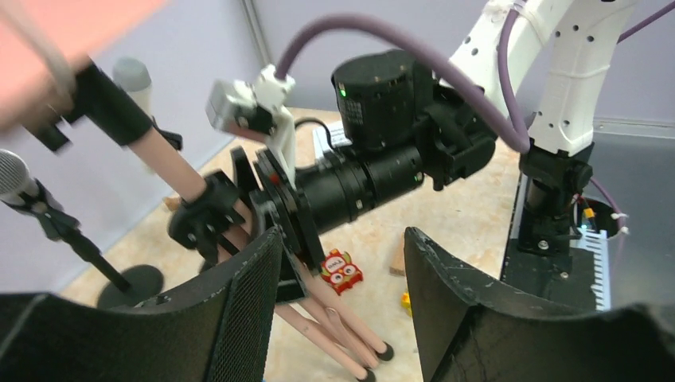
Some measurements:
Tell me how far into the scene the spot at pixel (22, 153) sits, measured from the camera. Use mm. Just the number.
563
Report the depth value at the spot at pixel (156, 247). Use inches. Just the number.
26.3
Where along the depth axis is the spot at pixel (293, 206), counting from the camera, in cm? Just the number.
23.2
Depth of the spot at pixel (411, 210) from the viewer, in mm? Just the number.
630
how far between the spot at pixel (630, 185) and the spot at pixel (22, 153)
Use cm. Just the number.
102.6
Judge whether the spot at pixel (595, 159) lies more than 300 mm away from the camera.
Yep.
